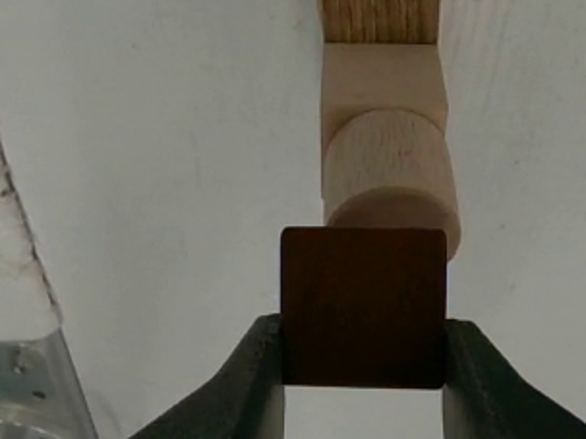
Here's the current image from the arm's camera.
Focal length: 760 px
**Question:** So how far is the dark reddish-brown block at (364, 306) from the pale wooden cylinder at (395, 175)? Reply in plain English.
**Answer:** ~34 mm

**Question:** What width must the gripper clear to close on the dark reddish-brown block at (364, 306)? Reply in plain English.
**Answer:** I'd say 29 mm.

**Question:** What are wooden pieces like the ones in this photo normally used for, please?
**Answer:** Building and stacking in play

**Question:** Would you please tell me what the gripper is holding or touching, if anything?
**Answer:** It is holding a dark reddish-brown block.

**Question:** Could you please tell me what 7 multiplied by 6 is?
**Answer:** 42

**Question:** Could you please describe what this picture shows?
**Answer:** A gripper with dark fingers holds a dark reddish-brown block above a pale surface, with a pale wooden cylinder and other wooden pieces lined up beyond it.

